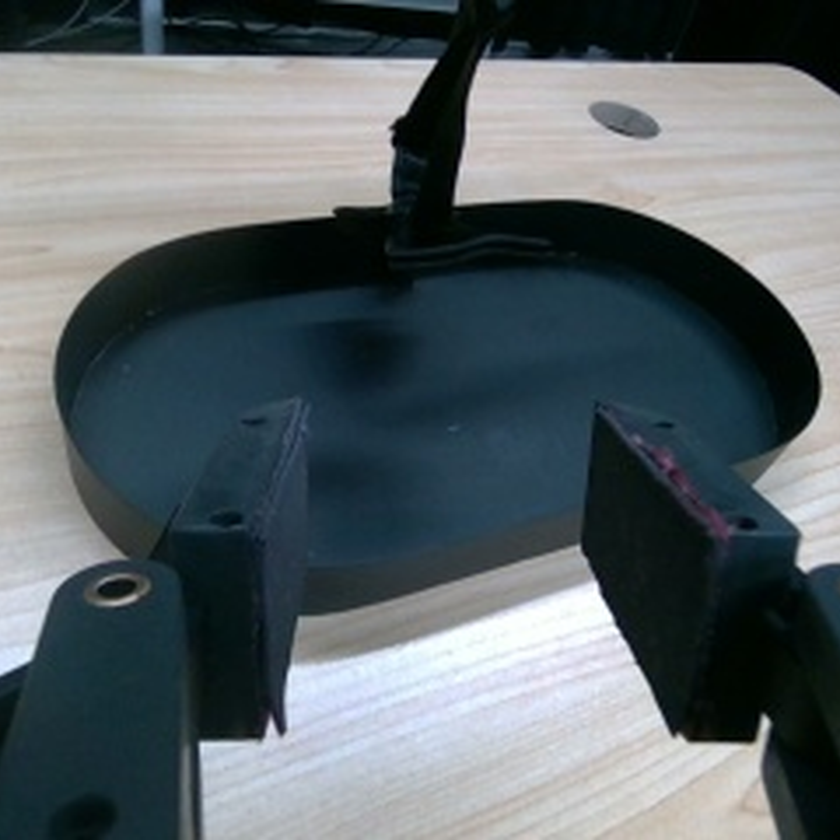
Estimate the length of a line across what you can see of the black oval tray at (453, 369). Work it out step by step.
Physical size ≈ 29.2 cm
Opposite edges: (73, 444), (813, 357)
Apparent size = √((813 - 73)² + (444 - 357)²) = 745 px
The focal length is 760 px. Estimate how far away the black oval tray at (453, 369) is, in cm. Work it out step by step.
Distance = focal length · physical size / apparent size = 760 · 29.2 / 745 = 29.8 cm
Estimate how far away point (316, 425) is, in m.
0.27
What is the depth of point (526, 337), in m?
0.33
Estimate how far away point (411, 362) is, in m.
0.30
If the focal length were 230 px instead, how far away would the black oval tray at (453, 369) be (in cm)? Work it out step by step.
Distance = focal length · physical size / apparent size = 230 · 29.2 / 745 = 9.0 cm
